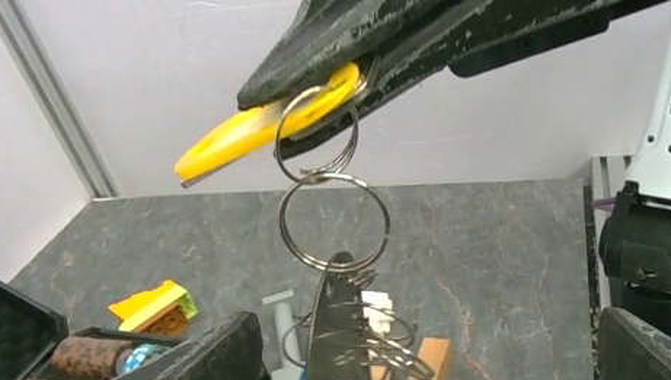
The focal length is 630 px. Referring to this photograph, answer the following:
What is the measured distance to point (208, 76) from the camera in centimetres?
86.8

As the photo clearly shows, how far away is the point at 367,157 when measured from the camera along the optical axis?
2.840 ft

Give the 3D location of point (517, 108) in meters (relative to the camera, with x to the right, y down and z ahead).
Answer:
(0.225, -0.101, 0.765)

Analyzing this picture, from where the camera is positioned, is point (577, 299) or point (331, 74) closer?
point (331, 74)

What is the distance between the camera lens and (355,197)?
822 mm

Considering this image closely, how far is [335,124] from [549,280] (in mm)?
536

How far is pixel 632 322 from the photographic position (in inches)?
4.74

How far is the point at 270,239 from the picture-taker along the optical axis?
78.8 cm

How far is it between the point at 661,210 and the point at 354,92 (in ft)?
1.267

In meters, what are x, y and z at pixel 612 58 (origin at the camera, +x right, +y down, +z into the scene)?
(0.318, -0.152, 0.699)

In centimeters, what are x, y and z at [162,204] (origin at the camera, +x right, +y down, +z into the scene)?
(-23.5, 2.2, 92.2)

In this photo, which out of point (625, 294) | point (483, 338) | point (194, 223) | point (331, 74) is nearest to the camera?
point (331, 74)

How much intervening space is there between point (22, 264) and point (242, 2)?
17.63 inches

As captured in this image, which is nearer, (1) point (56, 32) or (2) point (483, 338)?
(2) point (483, 338)

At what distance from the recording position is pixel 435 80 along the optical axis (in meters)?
0.779

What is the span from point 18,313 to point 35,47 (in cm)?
41.8

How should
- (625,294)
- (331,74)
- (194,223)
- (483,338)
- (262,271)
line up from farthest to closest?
(194,223) > (262,271) > (483,338) > (625,294) > (331,74)

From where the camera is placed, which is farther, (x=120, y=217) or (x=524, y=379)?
(x=120, y=217)

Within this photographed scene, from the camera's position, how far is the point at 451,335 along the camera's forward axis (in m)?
0.575

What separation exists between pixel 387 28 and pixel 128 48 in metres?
0.812

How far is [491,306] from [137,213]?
0.533 metres

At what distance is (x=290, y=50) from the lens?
0.443 feet

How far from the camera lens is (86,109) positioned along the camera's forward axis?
3.123 feet
